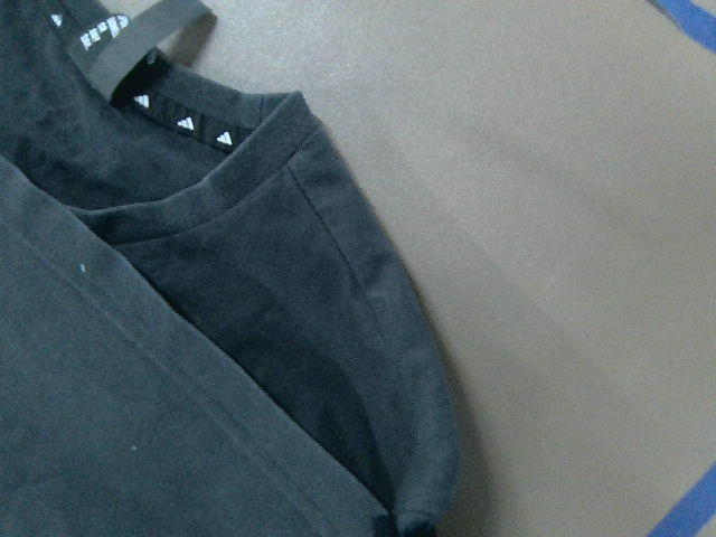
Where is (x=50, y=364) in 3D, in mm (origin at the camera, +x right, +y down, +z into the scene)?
(-122, 38, 203)

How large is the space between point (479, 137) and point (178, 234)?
0.12 metres

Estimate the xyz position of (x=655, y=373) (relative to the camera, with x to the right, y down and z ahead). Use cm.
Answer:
(9.6, 3.5, 16.8)

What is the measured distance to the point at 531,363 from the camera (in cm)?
17.5

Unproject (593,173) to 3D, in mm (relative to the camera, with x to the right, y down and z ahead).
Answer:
(79, -32, 176)

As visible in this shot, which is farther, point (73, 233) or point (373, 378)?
point (73, 233)

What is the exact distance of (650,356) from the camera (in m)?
0.17

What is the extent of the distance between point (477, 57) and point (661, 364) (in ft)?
0.40

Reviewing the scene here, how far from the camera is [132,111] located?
20.6 cm

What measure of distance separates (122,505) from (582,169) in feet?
0.67

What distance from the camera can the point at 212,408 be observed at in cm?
19.0

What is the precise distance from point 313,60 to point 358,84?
20 millimetres

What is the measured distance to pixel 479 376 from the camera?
6.99 inches

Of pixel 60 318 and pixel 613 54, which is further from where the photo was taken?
pixel 60 318

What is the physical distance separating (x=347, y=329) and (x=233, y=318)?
4.4 centimetres

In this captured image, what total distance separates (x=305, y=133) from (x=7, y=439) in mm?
167

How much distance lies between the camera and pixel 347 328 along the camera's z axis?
18.4cm

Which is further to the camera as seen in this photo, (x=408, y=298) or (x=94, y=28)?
(x=94, y=28)

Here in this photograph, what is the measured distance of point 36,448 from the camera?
20.1cm

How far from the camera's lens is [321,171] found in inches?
7.44

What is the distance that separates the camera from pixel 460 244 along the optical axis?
182 millimetres
